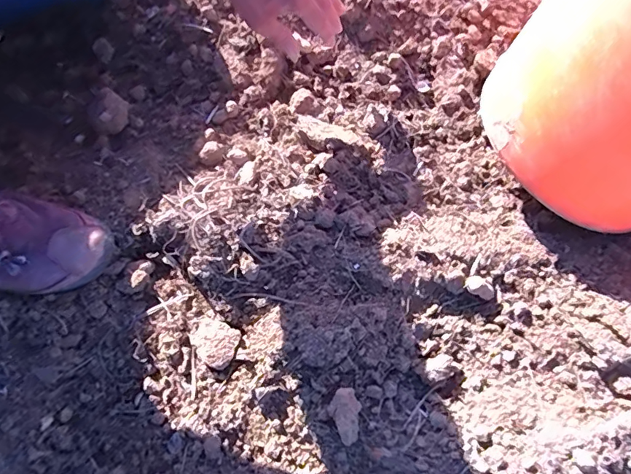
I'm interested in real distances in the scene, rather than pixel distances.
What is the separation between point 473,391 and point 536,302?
0.361 feet

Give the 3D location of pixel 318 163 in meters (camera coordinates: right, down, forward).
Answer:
(0.003, -0.083, 0.510)

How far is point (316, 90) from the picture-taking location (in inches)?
23.05

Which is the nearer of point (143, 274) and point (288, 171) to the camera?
point (143, 274)

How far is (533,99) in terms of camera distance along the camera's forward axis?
406 millimetres

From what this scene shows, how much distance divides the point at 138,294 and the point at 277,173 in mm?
198

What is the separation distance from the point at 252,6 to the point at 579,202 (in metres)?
0.355

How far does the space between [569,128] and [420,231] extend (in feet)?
0.533

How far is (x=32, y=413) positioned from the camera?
0.398 metres

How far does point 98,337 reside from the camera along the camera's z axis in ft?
1.398

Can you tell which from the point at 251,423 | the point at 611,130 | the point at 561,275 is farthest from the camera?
the point at 561,275

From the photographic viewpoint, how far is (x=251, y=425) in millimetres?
402

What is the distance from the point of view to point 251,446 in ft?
1.314

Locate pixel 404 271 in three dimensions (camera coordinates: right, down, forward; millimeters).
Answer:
(88, 34, 443)

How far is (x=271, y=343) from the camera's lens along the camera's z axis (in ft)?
1.377

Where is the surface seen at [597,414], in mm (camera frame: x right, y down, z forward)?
(257, 161, 408)

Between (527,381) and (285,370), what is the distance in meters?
0.226

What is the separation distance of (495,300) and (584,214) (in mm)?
114

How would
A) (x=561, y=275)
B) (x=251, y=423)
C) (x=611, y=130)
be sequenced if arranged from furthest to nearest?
(x=561, y=275) > (x=251, y=423) > (x=611, y=130)

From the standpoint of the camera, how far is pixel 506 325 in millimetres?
439

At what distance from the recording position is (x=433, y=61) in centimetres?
56.4

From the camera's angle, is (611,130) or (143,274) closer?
(611,130)
